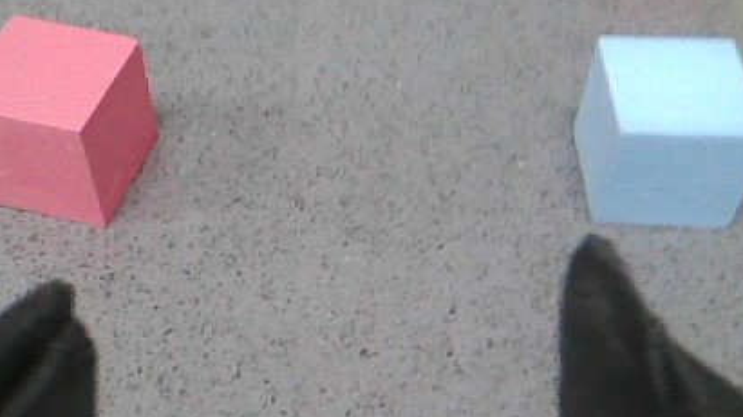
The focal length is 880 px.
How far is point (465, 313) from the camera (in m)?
0.360
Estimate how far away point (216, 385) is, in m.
0.337
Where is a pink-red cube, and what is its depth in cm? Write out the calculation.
Location: (53, 116)
Edge pixels: (32, 210), (69, 26)
Span in the image = sqrt((69 - 32)**2 + (210 - 26)**2) = 188 px
Physical span ~ 8.2 cm
Distance from the camera = focal length * physical span / span in the image = 880 * 8.2 / 188 = 38.4 cm
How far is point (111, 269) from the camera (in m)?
0.375
